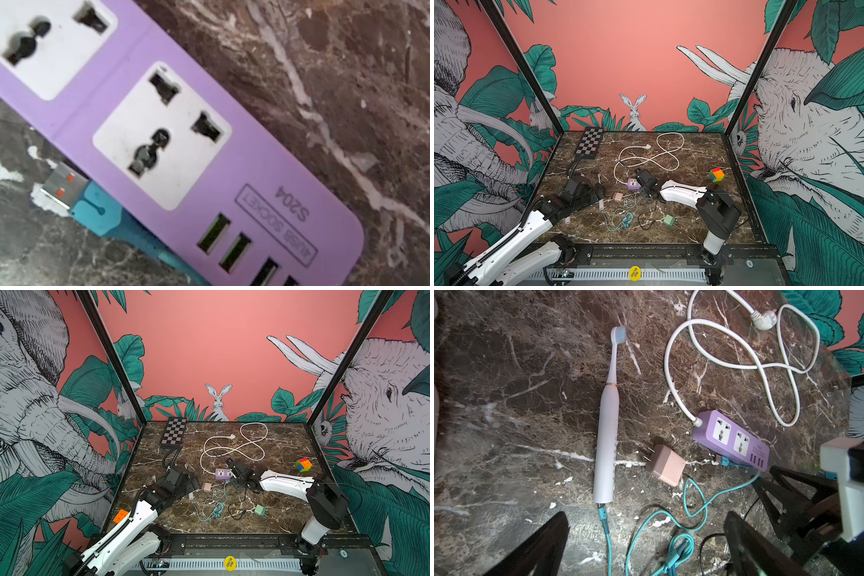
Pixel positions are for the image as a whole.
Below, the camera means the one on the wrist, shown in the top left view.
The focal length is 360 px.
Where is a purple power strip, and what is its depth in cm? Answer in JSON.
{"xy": [133, 51], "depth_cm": 11.6}
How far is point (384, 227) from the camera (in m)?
0.163
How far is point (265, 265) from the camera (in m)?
0.122
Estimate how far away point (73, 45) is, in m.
0.112
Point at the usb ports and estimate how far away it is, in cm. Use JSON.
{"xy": [236, 253], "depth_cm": 12.0}
